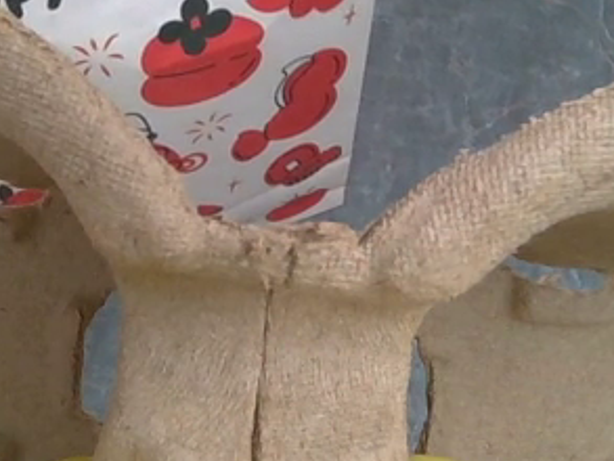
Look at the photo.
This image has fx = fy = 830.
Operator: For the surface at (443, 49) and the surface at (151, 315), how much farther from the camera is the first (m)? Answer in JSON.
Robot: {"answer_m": 0.535}
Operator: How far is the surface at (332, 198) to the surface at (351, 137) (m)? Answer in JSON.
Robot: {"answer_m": 0.055}
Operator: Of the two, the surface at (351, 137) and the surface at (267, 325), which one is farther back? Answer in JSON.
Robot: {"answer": "surface at (351, 137)"}
